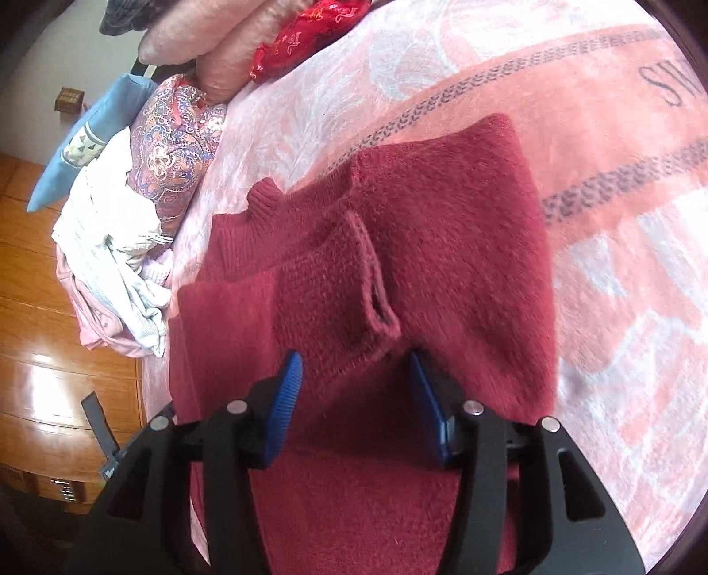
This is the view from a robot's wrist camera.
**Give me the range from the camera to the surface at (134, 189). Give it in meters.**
approx. 0.35 m

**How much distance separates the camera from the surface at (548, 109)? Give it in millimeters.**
approx. 99 mm

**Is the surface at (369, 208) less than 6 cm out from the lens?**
no

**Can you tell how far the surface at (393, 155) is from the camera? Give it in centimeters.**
approx. 15 cm

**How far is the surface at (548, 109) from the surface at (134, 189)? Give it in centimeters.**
approx. 59 cm

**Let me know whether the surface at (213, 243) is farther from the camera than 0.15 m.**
yes

